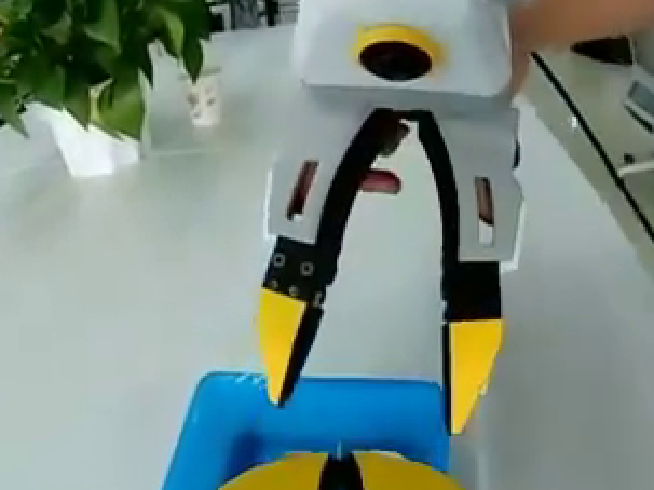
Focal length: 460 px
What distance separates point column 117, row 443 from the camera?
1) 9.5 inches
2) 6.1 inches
1) 9.5 inches
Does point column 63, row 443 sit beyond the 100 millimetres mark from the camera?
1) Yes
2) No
1) Yes
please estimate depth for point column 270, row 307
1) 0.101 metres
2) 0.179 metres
2) 0.179 metres
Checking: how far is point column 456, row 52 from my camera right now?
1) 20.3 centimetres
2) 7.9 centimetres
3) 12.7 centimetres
3) 12.7 centimetres
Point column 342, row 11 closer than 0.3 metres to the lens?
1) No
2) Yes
2) Yes
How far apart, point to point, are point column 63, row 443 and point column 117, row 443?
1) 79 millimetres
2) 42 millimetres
2) 42 millimetres
